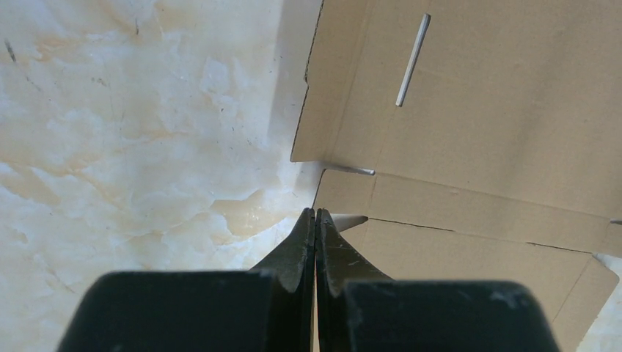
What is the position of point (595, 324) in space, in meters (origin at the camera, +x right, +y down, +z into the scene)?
(0.247, 0.131, 0.277)

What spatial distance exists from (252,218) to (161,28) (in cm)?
11.0

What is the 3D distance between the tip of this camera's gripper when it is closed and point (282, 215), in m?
0.049

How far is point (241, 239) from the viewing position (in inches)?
7.62

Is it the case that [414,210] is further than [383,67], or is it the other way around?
[414,210]

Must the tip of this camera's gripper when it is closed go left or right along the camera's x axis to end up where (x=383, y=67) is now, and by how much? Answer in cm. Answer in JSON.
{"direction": "right", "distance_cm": 3.7}

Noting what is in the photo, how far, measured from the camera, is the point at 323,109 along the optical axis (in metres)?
0.176

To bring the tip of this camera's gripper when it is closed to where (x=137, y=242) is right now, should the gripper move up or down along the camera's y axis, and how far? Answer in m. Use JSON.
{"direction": "down", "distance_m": 0.019}

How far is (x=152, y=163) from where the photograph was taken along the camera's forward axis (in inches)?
6.71

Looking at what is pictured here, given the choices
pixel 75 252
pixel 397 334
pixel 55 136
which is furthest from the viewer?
pixel 75 252

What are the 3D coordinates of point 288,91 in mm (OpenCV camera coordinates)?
(-15, -46, 170)

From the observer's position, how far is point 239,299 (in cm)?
3.2

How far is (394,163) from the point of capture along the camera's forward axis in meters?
0.194

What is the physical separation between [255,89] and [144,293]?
147mm

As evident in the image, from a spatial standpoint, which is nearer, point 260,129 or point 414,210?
point 260,129

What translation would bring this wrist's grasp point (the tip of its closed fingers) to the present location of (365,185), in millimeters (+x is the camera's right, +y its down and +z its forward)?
(30, -13, 46)

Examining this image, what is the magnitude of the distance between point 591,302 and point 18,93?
417 millimetres

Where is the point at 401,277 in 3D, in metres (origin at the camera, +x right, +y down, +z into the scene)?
(0.060, 0.071, 0.222)

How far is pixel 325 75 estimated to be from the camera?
0.558ft

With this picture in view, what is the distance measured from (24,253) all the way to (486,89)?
0.281 m

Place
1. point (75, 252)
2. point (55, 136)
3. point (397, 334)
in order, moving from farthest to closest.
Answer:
point (75, 252)
point (55, 136)
point (397, 334)

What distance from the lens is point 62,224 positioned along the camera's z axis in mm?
173

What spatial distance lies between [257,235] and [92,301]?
165 millimetres

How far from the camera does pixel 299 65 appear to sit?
0.167 metres

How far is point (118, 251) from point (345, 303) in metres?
0.194

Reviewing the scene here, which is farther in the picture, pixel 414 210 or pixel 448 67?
pixel 414 210

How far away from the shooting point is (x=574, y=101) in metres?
0.200
